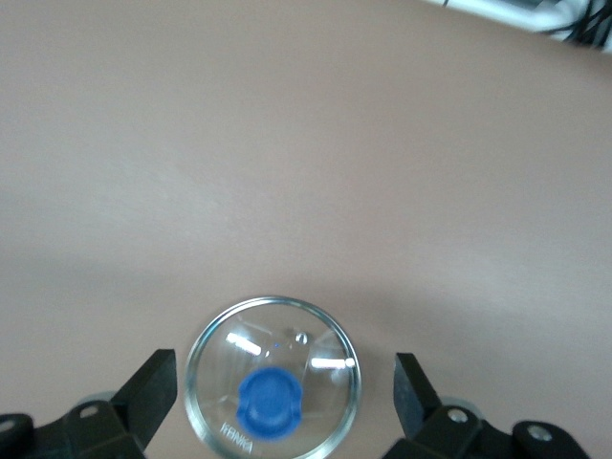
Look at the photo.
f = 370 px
**Question:** Please find the distance between the lid and the gripper's fingertips. Answer in cm. Round it.
**Answer:** 16

